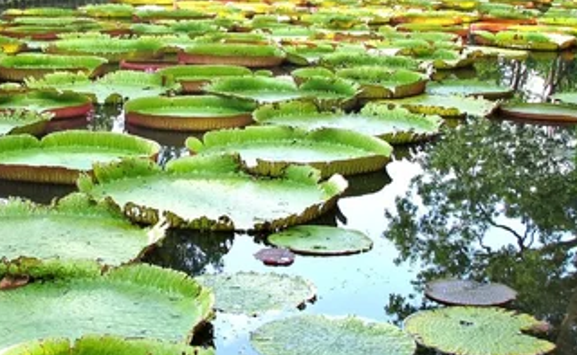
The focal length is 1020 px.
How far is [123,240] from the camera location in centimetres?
355

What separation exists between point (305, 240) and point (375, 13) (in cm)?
903

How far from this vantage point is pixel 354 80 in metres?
7.31

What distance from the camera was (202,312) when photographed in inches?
112

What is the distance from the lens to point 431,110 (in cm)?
651

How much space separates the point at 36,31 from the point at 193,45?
193cm

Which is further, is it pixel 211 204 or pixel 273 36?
pixel 273 36

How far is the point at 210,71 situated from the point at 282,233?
3.73m

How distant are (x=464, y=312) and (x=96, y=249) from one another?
123 cm

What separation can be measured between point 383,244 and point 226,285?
0.92m

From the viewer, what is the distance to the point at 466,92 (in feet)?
24.0

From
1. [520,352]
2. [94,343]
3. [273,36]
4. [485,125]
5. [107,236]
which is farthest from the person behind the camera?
[273,36]

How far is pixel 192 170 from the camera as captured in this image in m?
4.56

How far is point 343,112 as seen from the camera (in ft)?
20.3

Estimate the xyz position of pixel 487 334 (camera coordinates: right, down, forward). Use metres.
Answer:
(0.57, 0.45, 2.99)

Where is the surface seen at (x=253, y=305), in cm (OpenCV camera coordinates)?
(-11, 40, 320)

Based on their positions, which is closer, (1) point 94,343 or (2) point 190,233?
(1) point 94,343

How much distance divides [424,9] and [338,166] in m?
9.20

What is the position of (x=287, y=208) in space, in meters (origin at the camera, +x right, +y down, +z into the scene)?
(0.00, 0.12, 4.10)

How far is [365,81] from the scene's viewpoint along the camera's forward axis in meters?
7.29

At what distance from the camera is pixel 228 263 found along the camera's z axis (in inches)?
143

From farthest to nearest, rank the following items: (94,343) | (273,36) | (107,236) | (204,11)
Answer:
(204,11), (273,36), (107,236), (94,343)
